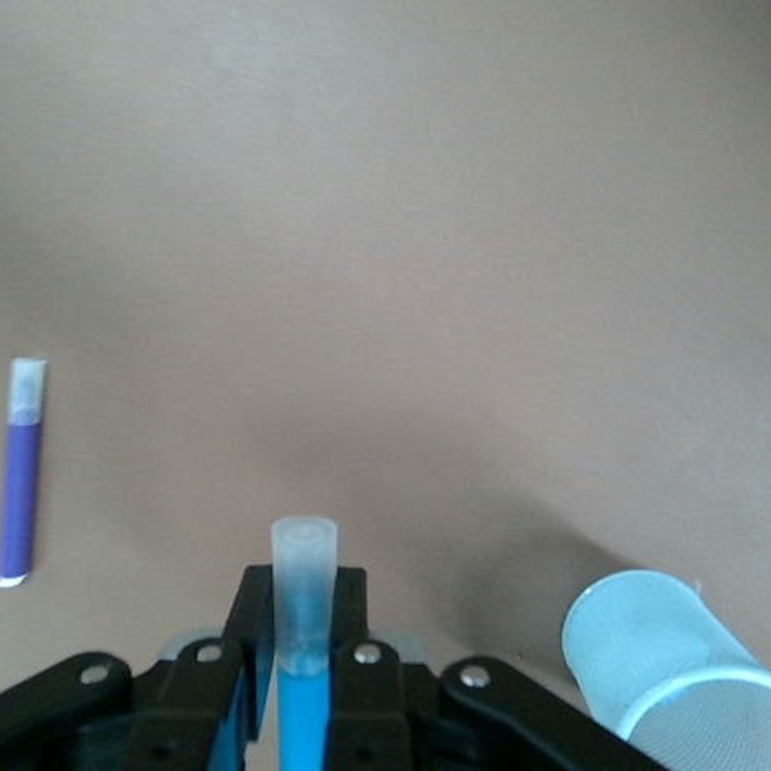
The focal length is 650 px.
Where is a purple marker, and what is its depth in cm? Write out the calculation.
Location: (27, 371)
Opposite edges: (12, 586), (28, 359)
Size in the image = √((28 − 12)² + (586 − 359)²) = 228 px
Real size ≈ 13.2 cm
Distance = focal length × real size / size in the image = 650 × 13.2 / 228 = 37.6 cm
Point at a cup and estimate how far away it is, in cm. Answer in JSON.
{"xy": [663, 672], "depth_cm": 26.9}
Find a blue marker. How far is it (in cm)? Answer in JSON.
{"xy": [304, 539], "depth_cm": 14.9}
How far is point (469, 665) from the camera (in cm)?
11.1
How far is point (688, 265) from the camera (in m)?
0.325
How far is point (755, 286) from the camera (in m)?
0.324
